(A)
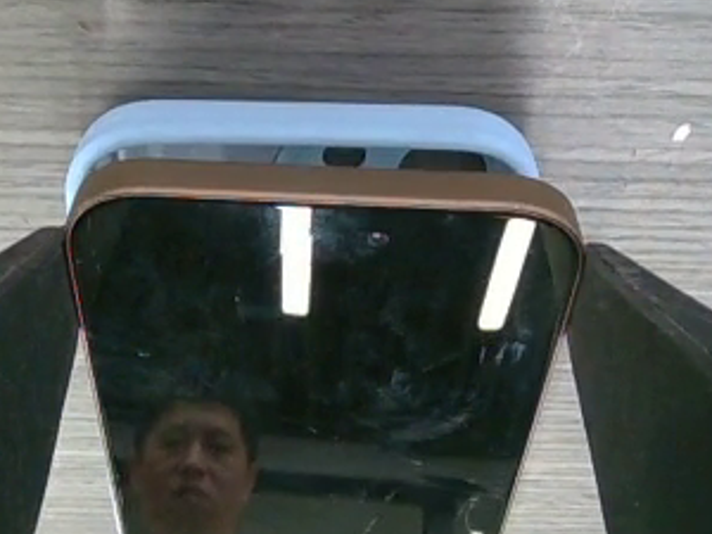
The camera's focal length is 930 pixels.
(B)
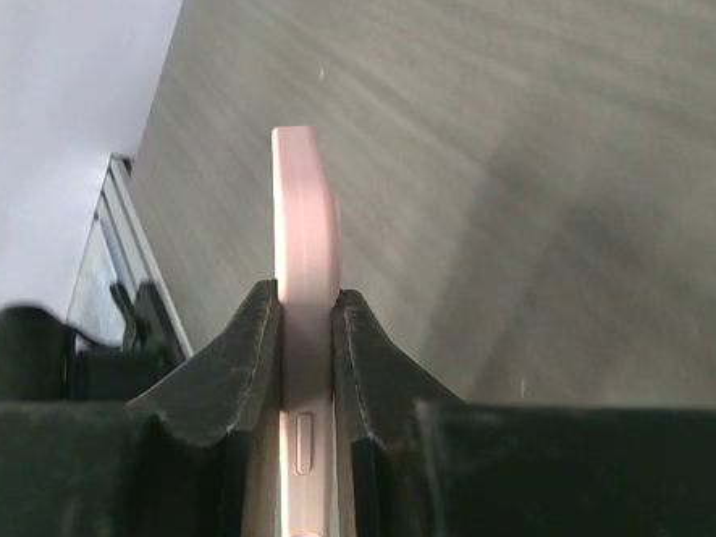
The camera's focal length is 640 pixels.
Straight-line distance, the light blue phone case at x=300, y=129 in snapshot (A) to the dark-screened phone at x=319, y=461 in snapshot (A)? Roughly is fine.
2 inches
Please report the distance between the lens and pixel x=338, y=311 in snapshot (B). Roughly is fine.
5 inches
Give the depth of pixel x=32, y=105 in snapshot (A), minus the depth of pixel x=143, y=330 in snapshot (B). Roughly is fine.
-14 inches
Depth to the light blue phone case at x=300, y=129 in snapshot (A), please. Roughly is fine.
6 inches
